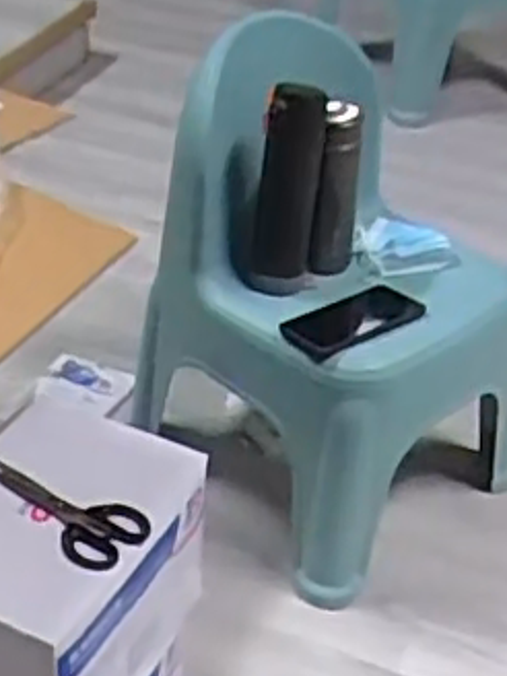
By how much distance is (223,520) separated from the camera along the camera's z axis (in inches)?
61.55

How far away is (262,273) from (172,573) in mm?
526

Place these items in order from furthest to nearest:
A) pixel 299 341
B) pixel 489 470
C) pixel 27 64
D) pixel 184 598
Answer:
pixel 27 64 > pixel 489 470 > pixel 299 341 > pixel 184 598

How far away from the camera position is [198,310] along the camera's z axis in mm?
1494

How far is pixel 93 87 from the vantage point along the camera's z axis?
2.888 meters

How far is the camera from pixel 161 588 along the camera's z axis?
1045 millimetres

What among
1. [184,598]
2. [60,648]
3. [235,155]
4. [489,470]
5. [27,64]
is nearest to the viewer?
[60,648]

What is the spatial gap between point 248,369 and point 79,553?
540 mm

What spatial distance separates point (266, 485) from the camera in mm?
1664

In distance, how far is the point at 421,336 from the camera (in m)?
1.403

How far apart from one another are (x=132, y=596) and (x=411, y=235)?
0.772 metres

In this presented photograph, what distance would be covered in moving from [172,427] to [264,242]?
36.6 cm

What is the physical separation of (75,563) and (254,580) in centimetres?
52.7

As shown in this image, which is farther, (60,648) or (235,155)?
(235,155)

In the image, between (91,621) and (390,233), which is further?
(390,233)

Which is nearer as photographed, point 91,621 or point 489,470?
point 91,621

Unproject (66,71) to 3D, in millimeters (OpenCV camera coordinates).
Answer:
(-455, -644, 2841)

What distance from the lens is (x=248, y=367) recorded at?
1.474m

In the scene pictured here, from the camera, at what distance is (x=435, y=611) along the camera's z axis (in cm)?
145.3

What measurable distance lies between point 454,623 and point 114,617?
616mm

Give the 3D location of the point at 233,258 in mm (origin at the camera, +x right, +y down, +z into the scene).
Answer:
(-26, -98, 1457)

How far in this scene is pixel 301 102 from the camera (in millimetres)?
1318

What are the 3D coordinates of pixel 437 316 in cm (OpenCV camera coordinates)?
(22.4, -2.4, 143.6)
